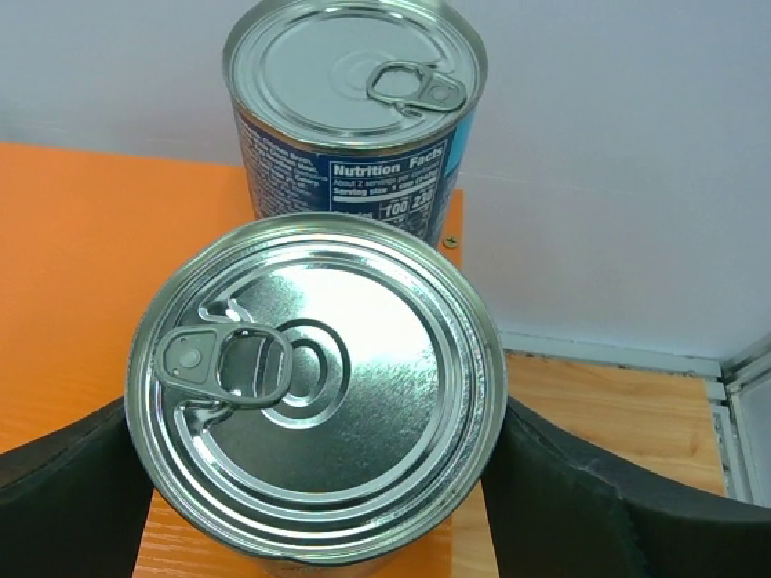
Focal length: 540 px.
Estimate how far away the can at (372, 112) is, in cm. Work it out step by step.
Actual span: about 7.7 cm
Edge pixels: (229, 90), (470, 128)
Span in the image = sqrt((470 - 229)^2 + (128 - 90)^2) = 244 px
Distance from the camera = focal length * actual span / span in the image = 540 * 7.7 / 244 = 17.0 cm
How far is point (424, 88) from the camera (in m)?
0.170
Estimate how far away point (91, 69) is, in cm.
41.0
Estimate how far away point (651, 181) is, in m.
0.426
